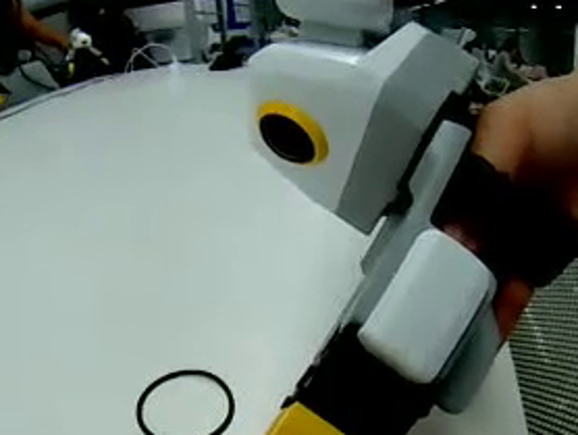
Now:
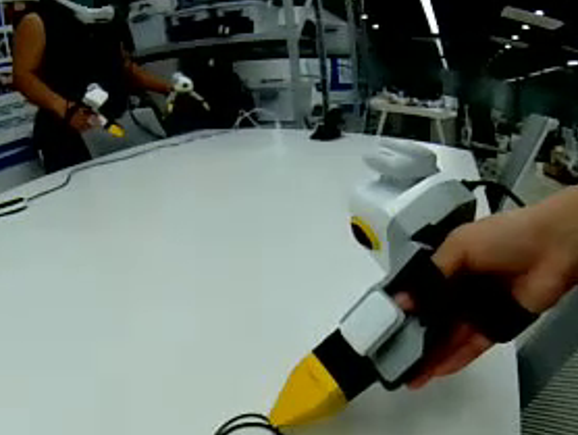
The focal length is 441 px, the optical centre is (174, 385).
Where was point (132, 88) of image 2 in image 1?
[22, 42]
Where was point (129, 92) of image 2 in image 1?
[19, 47]
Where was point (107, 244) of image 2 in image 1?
out of view
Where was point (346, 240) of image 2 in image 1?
[261, 151]
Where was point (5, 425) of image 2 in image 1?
out of view
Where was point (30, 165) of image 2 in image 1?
out of view
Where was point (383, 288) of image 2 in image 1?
moved
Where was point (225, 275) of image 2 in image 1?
[128, 201]
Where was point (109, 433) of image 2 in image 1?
[4, 401]
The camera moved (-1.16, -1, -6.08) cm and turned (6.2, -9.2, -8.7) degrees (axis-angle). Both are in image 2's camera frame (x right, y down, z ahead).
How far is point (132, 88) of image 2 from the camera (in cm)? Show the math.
Same point in image 1: (22, 42)
Lens distortion: too large to triangulate
Depth by eye ≈ 146.4 cm
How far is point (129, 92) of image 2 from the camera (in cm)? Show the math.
Same point in image 1: (19, 47)
Lens distortion: too large to triangulate
Depth by eye ≈ 146.0 cm
